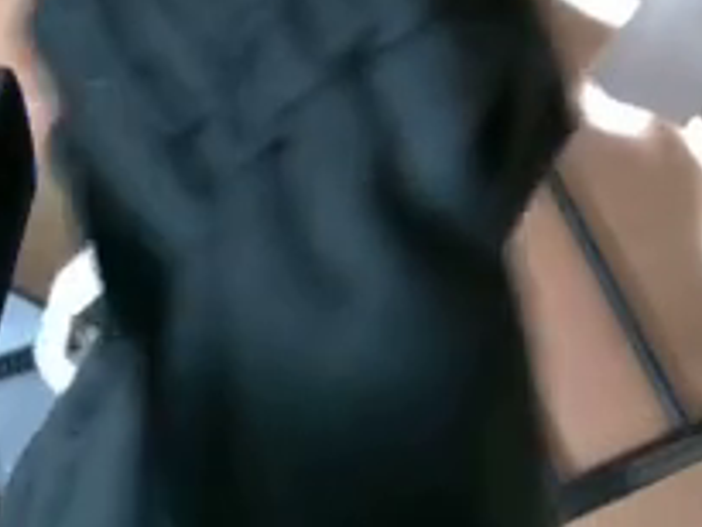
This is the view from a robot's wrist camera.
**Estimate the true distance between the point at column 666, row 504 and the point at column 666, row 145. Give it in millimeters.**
448 millimeters.

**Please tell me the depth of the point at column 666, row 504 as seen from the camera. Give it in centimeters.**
126.9 centimeters.

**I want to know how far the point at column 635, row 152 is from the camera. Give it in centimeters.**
139.2 centimeters.

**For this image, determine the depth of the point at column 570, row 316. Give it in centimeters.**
132.1 centimeters.

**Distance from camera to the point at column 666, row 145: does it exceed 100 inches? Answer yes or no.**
No.

